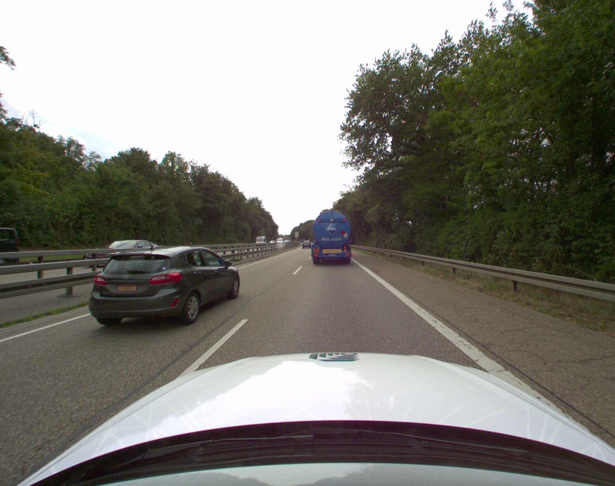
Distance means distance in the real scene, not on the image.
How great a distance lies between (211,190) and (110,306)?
5886cm

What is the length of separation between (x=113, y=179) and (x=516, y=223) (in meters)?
37.9

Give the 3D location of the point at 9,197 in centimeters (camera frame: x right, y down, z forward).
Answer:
(-2536, -388, 2756)

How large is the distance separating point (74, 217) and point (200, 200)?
32.3 meters

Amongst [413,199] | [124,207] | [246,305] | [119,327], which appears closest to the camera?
[119,327]

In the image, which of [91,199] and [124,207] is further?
[124,207]

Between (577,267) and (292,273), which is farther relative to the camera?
(292,273)

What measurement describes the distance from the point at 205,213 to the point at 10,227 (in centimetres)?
3739

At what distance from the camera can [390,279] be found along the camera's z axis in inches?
446

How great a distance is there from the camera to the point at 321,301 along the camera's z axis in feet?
24.7

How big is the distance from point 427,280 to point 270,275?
21.6ft

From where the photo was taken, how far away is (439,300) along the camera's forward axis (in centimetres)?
725

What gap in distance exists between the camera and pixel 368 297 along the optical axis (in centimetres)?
772

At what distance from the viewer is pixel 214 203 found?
59120mm

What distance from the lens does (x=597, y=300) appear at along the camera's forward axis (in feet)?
19.1

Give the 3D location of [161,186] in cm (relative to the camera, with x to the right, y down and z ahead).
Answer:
(-2062, -789, 4405)

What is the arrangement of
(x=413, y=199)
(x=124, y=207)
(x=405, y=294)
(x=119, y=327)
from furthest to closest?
(x=124, y=207)
(x=413, y=199)
(x=405, y=294)
(x=119, y=327)

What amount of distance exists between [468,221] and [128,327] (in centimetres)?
1658

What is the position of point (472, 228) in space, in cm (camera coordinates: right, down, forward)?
(858, -71, 1472)

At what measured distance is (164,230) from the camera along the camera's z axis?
1778 inches

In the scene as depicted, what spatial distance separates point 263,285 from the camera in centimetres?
1037

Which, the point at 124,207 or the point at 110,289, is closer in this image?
the point at 110,289

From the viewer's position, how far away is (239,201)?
71421 millimetres
